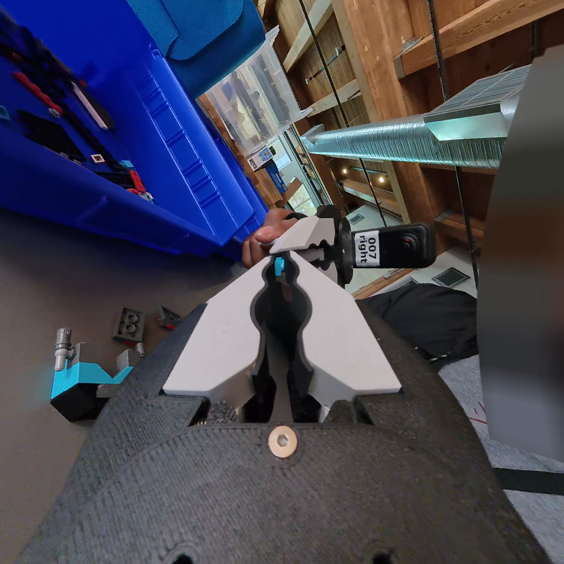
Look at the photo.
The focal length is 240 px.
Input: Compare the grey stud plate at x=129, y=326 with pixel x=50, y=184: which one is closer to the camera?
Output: Pixel x=50, y=184.
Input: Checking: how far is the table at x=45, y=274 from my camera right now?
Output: 0.131 m.
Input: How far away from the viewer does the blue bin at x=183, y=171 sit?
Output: 0.281 m.
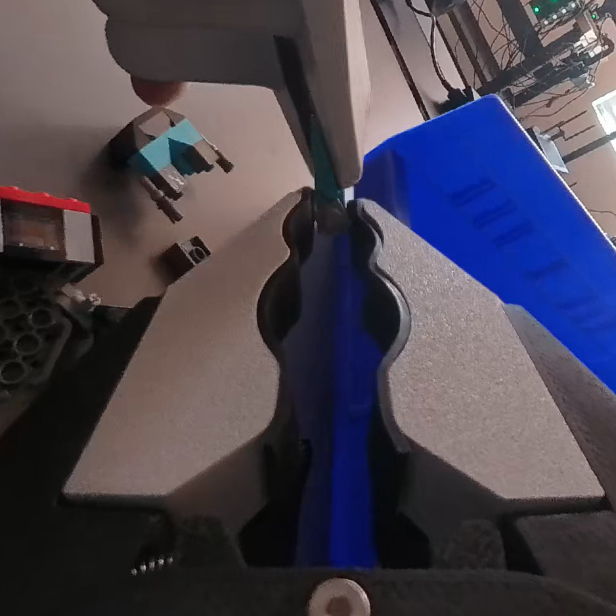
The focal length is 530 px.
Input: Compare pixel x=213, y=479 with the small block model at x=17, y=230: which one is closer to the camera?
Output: Pixel x=213, y=479.
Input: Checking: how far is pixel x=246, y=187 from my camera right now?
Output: 0.242 m.
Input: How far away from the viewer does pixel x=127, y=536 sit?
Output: 0.065 m.
